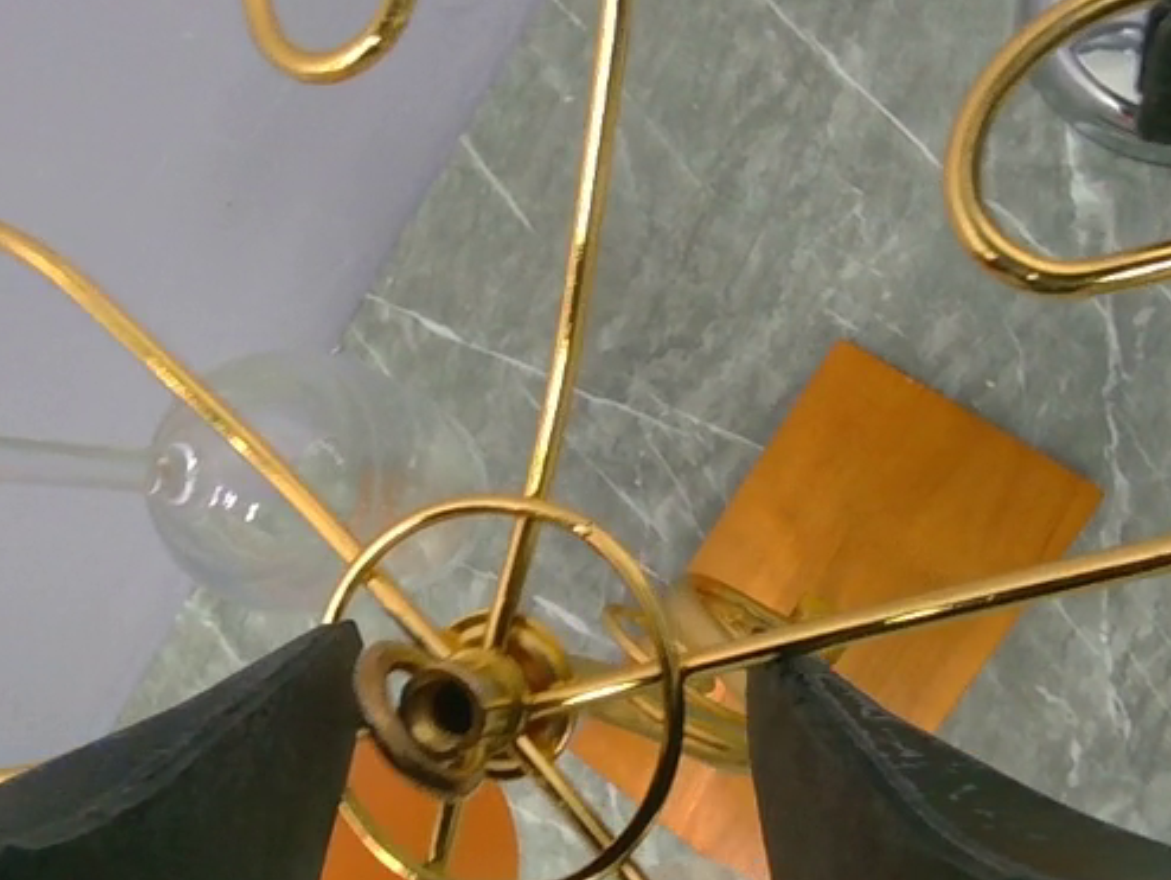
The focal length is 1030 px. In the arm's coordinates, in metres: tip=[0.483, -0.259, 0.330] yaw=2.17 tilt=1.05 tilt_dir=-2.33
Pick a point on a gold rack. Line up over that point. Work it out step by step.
Gold rack: pixel (475, 724)
Where the gripper would land: (538, 648)
Error right in the picture ≈ -0.006 m
Error up in the picture ≈ -0.010 m
Picture right, in the arm's axes = (cos(yaw), sin(yaw)) = (cos(2.17), sin(2.17)) = (-0.564, 0.826)
Picture up, in the arm's axes = (-sin(yaw), cos(yaw)) = (-0.826, -0.564)
Move = error right × picture right + error up × picture up = -0.006 × (-0.564, 0.826) + (-0.010) × (-0.826, -0.564) = (0.012, 0.001) m
Target = tip + move = (0.483, -0.259) + (0.012, 0.001) = (0.495, -0.258) m
Distance to move = √(0.012² + 0.001²) = 0.012 m
Already lined up (within 0.02 m)? 0.012 < 0.02, so yes
